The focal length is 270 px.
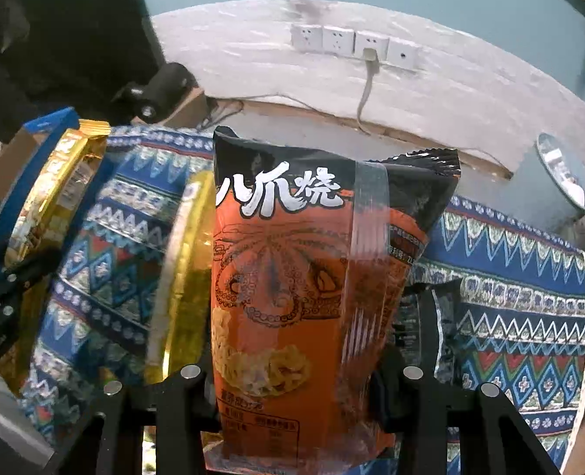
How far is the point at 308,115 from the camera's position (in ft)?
2.710

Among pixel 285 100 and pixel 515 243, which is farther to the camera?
pixel 285 100

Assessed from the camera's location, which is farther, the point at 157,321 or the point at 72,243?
the point at 72,243

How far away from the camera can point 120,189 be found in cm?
25.4

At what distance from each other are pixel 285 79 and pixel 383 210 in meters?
0.813

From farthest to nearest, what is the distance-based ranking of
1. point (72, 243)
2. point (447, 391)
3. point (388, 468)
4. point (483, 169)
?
1. point (483, 169)
2. point (72, 243)
3. point (388, 468)
4. point (447, 391)

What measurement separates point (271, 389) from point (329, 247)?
4.2 centimetres

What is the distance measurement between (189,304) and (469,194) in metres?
0.797

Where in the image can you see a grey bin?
(567, 177)

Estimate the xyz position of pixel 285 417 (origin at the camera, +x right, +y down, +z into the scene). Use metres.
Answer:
(-0.002, 0.051, 0.064)

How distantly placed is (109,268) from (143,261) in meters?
0.041

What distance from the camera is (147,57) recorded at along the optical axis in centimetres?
67.6

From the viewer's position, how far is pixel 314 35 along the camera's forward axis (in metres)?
0.568

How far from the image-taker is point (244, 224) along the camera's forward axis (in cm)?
7.3

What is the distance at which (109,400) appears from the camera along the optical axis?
0.183 ft

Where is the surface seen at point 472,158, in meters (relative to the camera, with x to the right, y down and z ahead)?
(0.573, -0.266, 0.703)

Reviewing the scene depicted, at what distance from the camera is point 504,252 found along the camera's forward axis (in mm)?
198

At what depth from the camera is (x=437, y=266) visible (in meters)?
0.211
